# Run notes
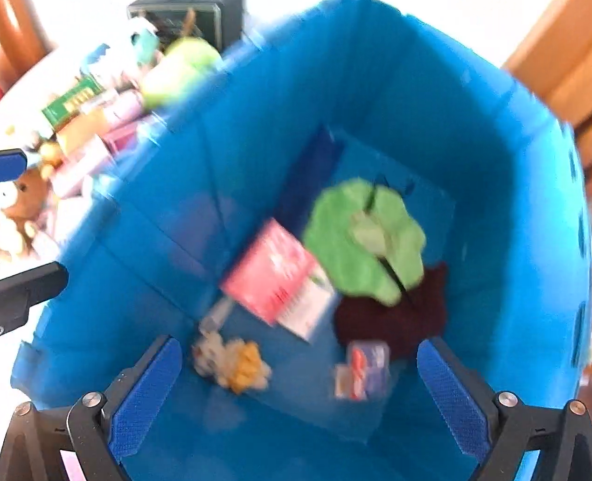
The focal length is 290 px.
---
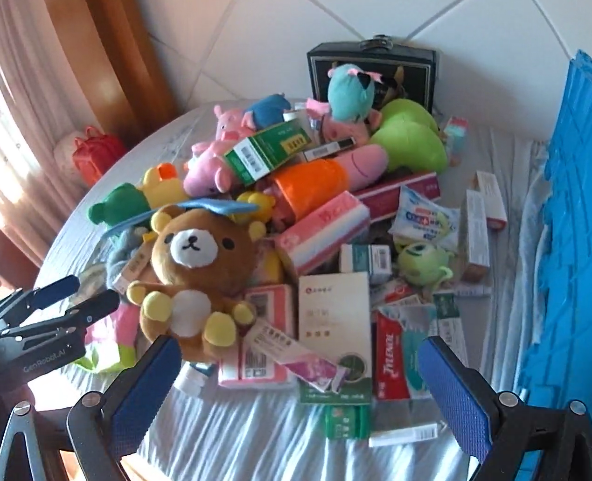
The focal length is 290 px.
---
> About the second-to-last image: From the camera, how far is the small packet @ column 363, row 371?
It's roughly 37.4 centimeters from the lens.
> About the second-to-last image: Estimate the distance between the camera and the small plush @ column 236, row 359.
It's 37.0 centimeters away.
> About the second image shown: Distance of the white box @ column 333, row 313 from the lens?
About 28.4 centimeters from the camera.
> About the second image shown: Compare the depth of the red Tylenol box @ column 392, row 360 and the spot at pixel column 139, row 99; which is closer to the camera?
The red Tylenol box @ column 392, row 360, it seems.
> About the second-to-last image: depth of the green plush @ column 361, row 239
I'd say 46.7 centimeters.
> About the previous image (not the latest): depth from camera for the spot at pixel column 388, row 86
The depth is 41.9 centimeters.
